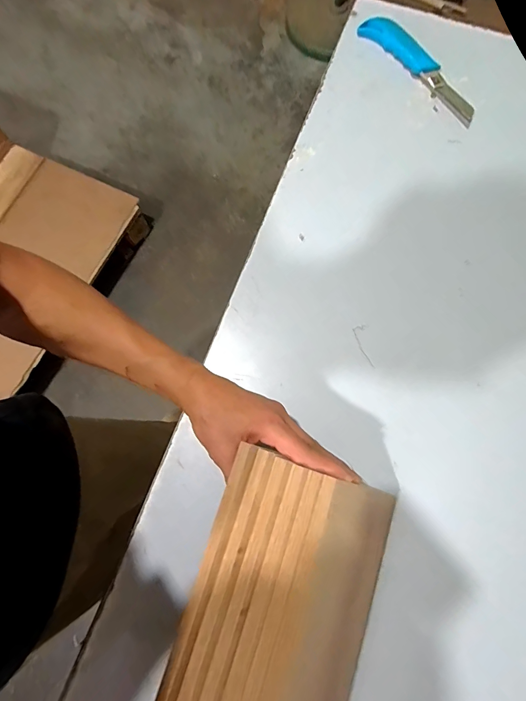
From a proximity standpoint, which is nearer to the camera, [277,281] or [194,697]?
[194,697]

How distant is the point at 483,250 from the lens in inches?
17.96

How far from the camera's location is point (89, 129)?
5.359 ft

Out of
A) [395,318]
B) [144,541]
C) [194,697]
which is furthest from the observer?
[395,318]

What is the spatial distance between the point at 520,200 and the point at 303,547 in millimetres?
490

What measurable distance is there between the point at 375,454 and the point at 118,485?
363 millimetres

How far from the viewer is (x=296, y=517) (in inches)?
11.82

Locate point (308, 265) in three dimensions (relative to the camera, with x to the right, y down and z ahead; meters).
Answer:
(0.058, -0.107, 0.465)

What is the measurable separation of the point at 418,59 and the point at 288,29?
4.992 feet

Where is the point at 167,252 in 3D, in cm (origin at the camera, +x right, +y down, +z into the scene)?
(-36.9, -37.9, 141.3)

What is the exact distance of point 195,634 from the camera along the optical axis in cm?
28.6

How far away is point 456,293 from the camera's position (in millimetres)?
447

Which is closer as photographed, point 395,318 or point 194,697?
point 194,697

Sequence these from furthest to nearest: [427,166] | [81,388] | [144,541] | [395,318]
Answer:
[81,388] > [427,166] > [395,318] > [144,541]

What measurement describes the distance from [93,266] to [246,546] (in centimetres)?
123.9

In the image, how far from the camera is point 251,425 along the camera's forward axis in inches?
12.69

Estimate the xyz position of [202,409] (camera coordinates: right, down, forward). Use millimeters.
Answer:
(-55, 53, 331)

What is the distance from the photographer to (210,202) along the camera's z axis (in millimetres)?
1398

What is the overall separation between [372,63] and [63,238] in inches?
45.76

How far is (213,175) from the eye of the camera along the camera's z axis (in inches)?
59.02

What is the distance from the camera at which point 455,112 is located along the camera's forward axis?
1.653 ft

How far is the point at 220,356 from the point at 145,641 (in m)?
0.30

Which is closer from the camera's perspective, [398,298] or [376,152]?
[398,298]
